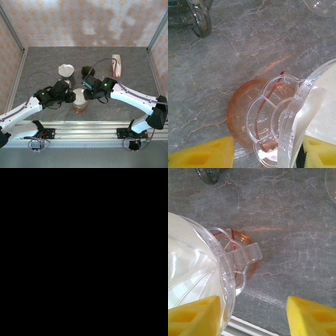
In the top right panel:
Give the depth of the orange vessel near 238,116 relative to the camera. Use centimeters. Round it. Around 23 cm.
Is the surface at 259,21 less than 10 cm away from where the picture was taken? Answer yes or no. No
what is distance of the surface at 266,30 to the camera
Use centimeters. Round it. Approximately 25 cm.
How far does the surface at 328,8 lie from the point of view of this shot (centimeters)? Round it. 30 cm.
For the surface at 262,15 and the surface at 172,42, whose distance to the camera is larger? The farther one is the surface at 262,15.
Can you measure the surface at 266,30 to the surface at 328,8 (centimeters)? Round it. 15 cm
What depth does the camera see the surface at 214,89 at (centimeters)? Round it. Somewhere near 23 cm.
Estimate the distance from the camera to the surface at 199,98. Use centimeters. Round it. Close to 22 cm.
